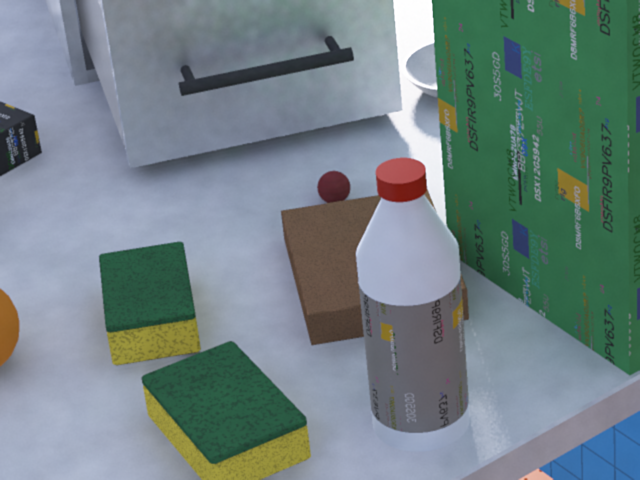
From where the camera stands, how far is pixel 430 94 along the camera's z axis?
1583 millimetres

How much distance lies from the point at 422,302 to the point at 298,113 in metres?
0.415

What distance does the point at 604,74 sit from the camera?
1158 mm

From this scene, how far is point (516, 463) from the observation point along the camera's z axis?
3.993 ft

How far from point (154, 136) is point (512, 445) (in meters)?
0.447

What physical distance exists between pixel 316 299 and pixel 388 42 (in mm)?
290

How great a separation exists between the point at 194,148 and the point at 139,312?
9.79 inches

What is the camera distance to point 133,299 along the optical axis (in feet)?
4.356

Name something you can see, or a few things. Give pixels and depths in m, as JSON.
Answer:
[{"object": "bottle", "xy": [412, 315], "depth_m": 1.157}]

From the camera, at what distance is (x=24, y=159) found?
1572 millimetres

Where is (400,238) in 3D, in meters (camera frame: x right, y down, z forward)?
(0.048, -0.001, 1.141)

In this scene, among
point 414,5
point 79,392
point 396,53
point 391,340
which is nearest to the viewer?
point 391,340

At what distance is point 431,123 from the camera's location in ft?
5.140

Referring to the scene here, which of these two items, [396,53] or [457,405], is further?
[396,53]

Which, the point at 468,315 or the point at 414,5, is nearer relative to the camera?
the point at 468,315

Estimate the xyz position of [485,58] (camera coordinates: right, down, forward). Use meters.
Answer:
(0.109, -0.119, 1.263)

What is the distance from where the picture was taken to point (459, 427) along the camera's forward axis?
3.995 feet

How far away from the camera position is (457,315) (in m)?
1.177
